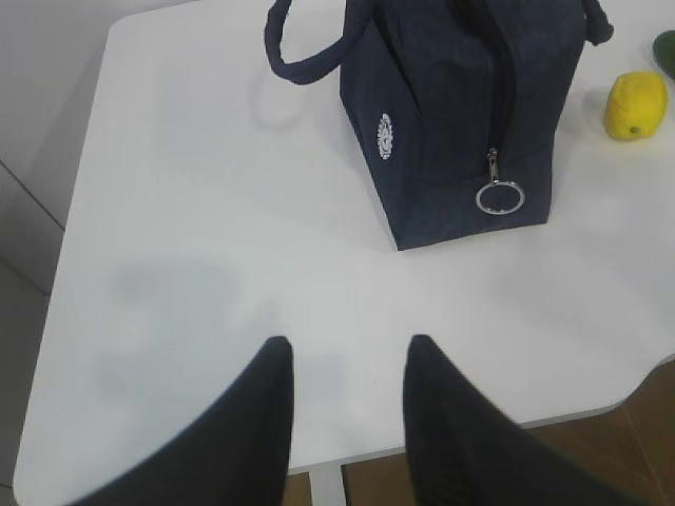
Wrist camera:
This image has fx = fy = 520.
Prompt: Describe the move, relative to the hand, that would put the fingertips at the bag located at (464, 117). (Unit: centimeters) A rough figure will do. Say it as you would aloud.
Response: Right by seven centimetres, up by three centimetres and forward by twenty-two centimetres

